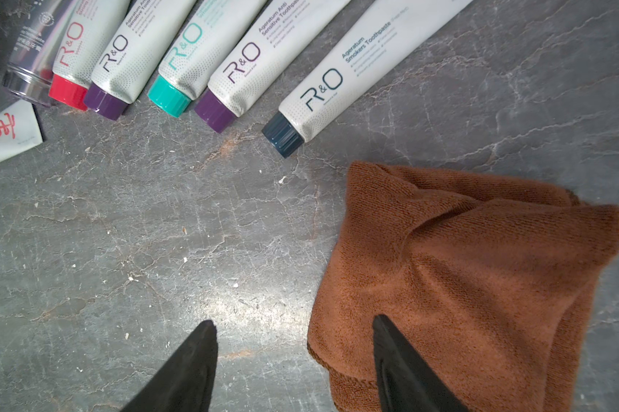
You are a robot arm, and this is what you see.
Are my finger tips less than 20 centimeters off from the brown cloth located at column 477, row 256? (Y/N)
Y.

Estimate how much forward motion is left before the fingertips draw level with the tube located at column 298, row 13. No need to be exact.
15 centimeters.

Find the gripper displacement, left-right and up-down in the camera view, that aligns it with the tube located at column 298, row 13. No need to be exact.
Right: 0 centimeters, up: 12 centimeters.

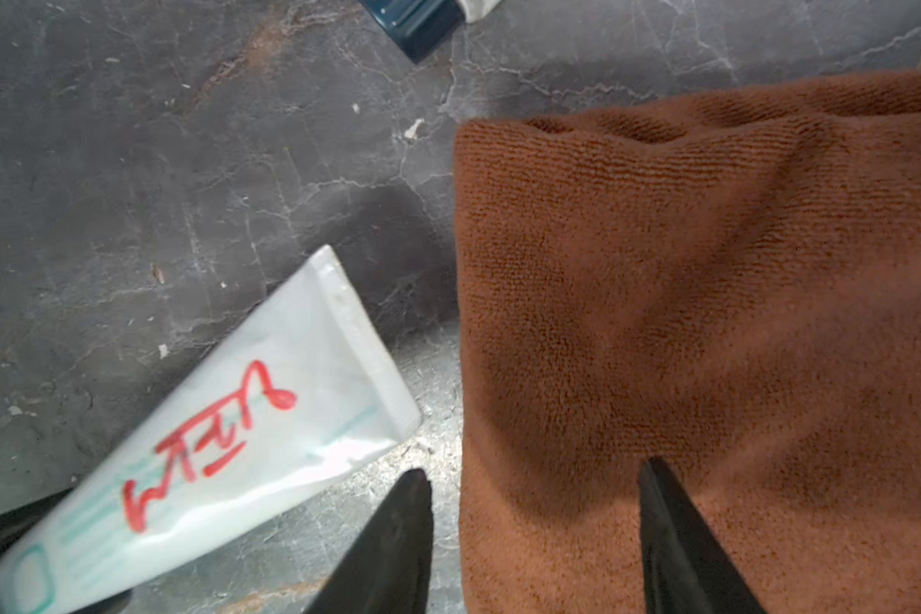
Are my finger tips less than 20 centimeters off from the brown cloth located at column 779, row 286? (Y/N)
Y.

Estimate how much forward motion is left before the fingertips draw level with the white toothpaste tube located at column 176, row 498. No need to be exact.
2 centimeters.

